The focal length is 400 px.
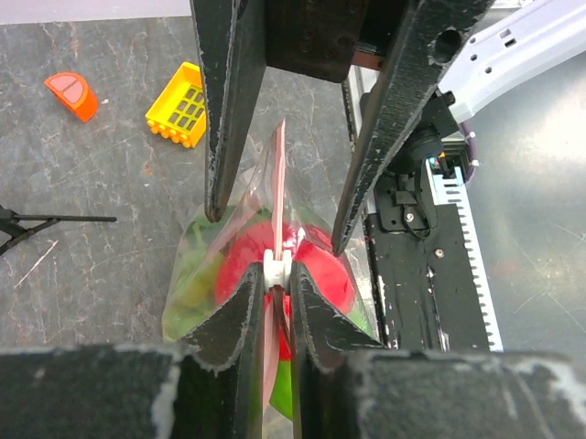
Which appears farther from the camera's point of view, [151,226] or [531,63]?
[151,226]

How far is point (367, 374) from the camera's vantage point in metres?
0.032

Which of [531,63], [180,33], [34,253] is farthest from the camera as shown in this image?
[180,33]

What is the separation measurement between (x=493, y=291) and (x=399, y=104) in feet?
1.349

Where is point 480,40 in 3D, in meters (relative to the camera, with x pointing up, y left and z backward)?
(0.165, -0.172, -0.366)

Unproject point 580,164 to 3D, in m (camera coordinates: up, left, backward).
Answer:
(0.073, -0.378, -0.526)

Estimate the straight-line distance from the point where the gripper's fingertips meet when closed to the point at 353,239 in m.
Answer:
0.340

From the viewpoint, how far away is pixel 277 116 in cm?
53.5

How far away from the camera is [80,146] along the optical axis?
19.94 inches

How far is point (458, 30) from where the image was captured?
11.2cm

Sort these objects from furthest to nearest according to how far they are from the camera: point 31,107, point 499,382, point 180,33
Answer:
point 180,33, point 31,107, point 499,382

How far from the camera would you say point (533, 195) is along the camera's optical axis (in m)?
0.508

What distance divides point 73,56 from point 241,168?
306 millimetres

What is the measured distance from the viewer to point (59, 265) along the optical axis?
0.452 metres

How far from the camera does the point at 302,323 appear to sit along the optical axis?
89mm

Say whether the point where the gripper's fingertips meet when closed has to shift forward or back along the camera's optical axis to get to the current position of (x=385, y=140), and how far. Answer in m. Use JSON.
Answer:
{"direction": "back", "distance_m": 0.018}

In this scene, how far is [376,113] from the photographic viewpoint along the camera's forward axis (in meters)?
0.128

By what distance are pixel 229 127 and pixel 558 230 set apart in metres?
0.501

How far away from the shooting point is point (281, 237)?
0.144 meters

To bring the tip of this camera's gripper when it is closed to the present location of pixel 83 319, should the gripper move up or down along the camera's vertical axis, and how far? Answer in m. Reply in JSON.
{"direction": "down", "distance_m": 0.093}

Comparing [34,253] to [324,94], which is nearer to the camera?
[34,253]

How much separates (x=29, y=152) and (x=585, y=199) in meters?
0.716

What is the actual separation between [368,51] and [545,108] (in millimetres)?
514

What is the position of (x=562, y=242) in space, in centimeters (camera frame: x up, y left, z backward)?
(-2.8, -32.9, -48.7)

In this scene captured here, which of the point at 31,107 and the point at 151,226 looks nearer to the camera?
the point at 151,226

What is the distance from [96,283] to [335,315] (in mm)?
428

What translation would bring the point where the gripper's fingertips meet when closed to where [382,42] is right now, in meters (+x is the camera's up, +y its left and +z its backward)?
(0.090, -0.041, -0.009)
